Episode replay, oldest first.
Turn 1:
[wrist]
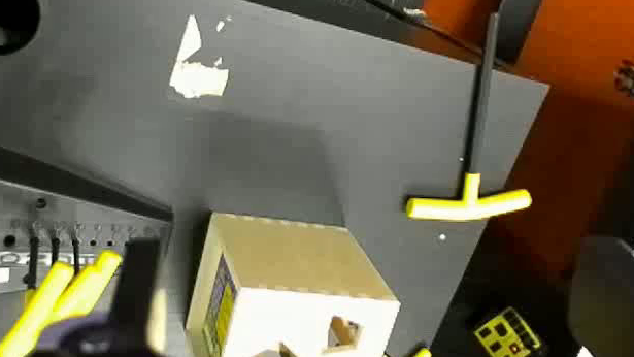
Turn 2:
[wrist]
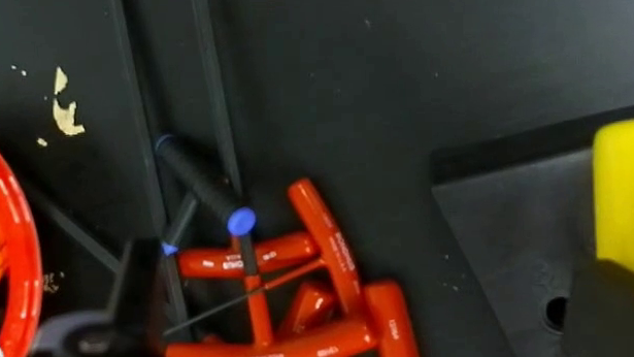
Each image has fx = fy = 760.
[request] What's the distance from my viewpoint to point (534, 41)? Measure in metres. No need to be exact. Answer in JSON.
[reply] {"estimate_m": 0.33}
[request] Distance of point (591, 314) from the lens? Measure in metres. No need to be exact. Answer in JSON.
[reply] {"estimate_m": 0.16}
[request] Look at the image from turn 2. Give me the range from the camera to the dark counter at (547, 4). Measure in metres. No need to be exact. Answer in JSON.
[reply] {"estimate_m": 0.33}
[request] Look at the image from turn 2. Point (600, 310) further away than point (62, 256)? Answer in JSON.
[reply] {"estimate": false}
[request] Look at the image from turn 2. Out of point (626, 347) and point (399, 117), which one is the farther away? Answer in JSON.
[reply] {"estimate": "point (399, 117)"}
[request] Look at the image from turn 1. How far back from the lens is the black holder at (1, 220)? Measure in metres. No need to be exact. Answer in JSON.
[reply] {"estimate_m": 0.62}
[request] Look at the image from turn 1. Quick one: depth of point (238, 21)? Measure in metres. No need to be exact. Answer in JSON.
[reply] {"estimate_m": 0.66}
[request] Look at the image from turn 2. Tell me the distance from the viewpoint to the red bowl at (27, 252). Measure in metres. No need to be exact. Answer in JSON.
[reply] {"estimate_m": 0.37}
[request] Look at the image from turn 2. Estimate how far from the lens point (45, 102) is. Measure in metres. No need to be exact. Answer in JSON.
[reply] {"estimate_m": 0.42}
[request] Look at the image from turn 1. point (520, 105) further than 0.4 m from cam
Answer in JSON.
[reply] {"estimate": true}
